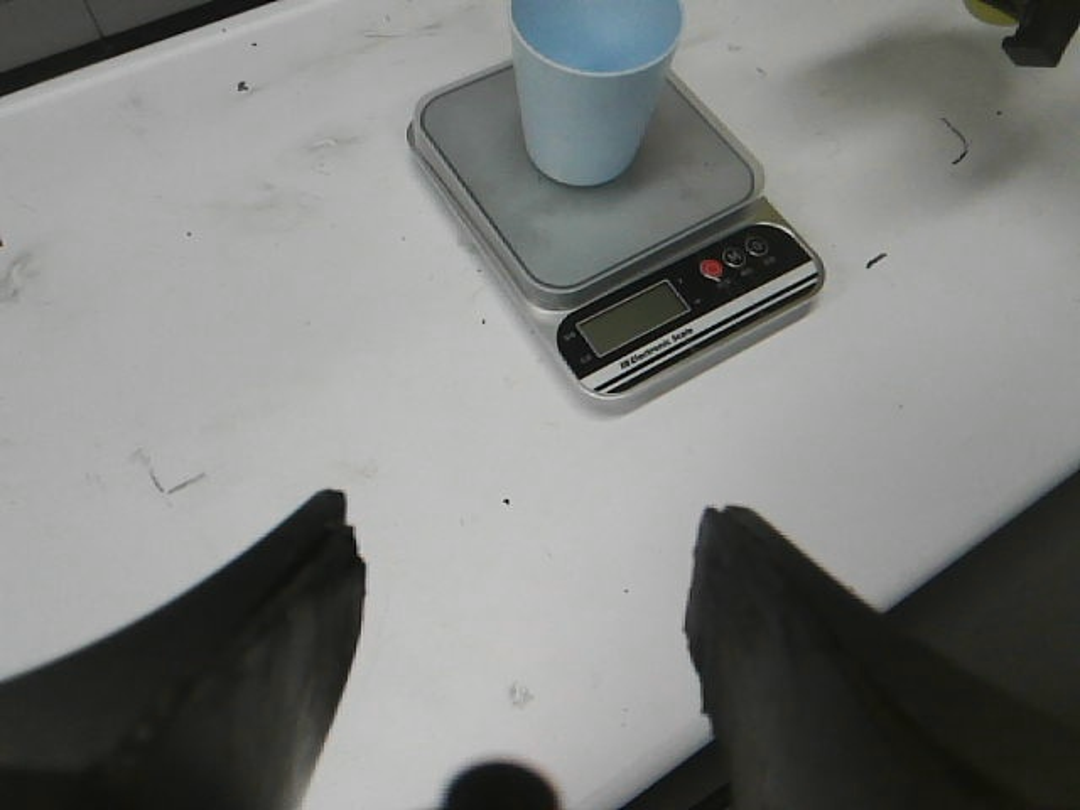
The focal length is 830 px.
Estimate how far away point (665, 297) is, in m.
0.406
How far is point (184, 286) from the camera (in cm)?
42.3
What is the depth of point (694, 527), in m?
0.371
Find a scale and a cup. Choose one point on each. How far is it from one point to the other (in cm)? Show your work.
Scale: pixel (650, 274), depth ~ 41.2 cm
Cup: pixel (591, 58), depth ~ 41.0 cm
Gap across the image ~ 11.0 cm
Depth gap = 41.2 - 41.0 = 0.2 cm
Straight-line distance = sqrt(gap across the image**2 + depth gap**2) = sqrt(11.0**2 + 0.2**2) = 11.0 cm
